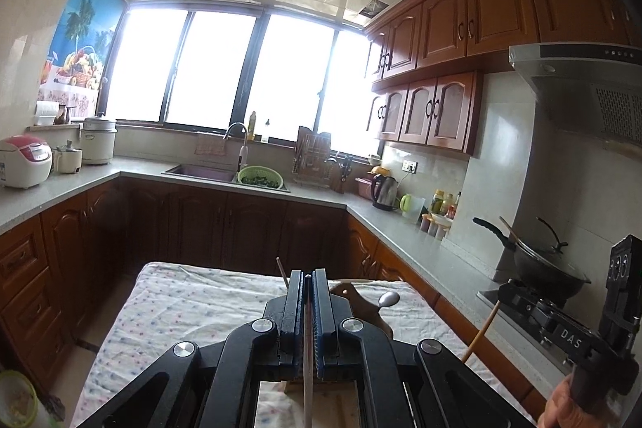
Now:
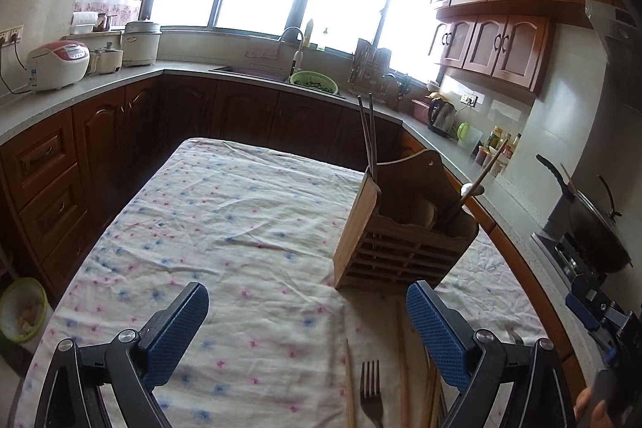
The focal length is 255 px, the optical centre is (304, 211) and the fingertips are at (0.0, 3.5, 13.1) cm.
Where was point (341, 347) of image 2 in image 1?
out of view
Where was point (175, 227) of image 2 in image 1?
[153, 355]
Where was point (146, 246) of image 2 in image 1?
[133, 371]
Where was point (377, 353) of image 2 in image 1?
out of view
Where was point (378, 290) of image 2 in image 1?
[320, 389]
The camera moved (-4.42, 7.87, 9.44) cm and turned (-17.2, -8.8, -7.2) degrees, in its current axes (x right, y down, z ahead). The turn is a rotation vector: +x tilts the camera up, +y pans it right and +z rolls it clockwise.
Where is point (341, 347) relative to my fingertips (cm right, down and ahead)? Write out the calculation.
In image 1: out of view, so can't triangulate
Estimated depth: about 23.9 cm
Right of the camera: about 3.9 cm
Down from the camera: about 14.4 cm
Offset = (right, down, depth) - fingertips = (3.9, 14.4, 23.9) - (0.0, 3.5, 13.1) = (3.9, 10.9, 10.8) cm
Between the fingers? no
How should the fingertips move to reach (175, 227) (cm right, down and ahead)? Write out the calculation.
In image 1: (153, 355)
Lens distortion: too large to triangulate
Estimated depth: about 31.6 cm
Right of the camera: about -17.6 cm
Down from the camera: about 2.2 cm
Offset = (right, down, depth) - fingertips = (-17.6, 2.2, 31.6) - (0.0, 3.5, 13.1) = (-17.6, -1.3, 18.5) cm
Between the fingers? no
